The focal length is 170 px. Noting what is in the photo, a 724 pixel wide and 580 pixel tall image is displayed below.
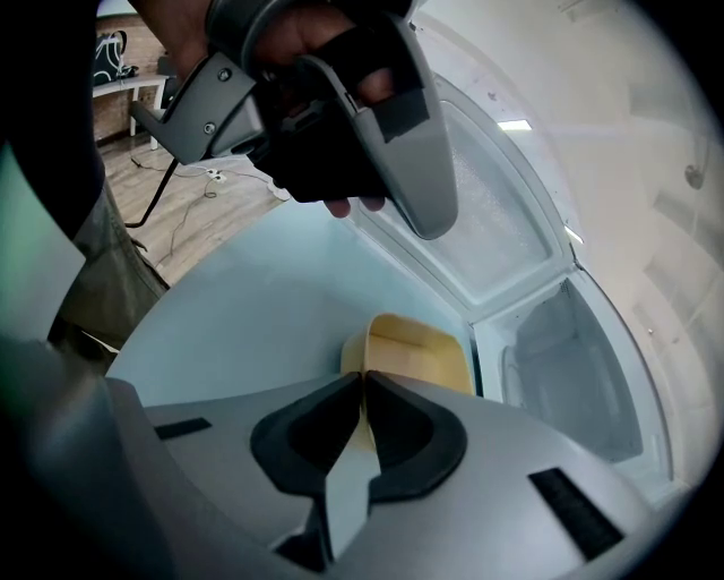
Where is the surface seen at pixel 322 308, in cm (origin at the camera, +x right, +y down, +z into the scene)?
(-4.6, 2.3, 18.3)

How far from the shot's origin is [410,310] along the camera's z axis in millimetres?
257

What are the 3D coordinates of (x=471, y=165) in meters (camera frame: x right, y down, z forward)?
(0.141, -0.161, 0.177)

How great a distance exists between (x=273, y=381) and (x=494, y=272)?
347mm

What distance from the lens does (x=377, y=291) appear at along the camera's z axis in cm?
24.2

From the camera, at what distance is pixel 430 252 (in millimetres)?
275

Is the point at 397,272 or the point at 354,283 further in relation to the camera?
the point at 397,272

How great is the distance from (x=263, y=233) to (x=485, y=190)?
0.300 metres

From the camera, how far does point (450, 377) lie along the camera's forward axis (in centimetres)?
18.3

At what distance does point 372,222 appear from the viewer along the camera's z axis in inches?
10.58

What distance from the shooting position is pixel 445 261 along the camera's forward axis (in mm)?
276

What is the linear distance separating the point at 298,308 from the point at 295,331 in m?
0.024

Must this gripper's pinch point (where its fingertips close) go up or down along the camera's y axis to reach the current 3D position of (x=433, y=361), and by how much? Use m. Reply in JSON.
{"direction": "down", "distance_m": 0.042}

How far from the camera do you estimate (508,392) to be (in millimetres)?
218

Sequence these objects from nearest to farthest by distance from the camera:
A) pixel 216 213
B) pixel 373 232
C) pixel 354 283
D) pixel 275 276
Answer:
pixel 275 276, pixel 354 283, pixel 373 232, pixel 216 213

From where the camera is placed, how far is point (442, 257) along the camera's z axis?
27.4 centimetres

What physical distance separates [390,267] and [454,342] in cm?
15.4

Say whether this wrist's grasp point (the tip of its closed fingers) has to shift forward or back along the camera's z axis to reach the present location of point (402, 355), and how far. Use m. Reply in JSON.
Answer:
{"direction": "forward", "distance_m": 0.075}

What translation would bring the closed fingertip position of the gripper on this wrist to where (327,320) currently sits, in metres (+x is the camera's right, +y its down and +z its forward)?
(-0.033, -0.018, 0.072)

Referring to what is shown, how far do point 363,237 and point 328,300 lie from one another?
14.2 centimetres

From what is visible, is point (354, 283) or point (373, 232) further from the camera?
point (373, 232)

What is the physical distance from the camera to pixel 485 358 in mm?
258

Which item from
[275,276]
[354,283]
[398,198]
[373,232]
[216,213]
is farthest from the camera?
[216,213]

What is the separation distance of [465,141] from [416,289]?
23.7 centimetres

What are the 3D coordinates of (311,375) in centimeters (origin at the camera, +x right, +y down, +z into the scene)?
(-4.8, 8.0, 14.1)

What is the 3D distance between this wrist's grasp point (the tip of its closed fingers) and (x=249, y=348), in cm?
9.2
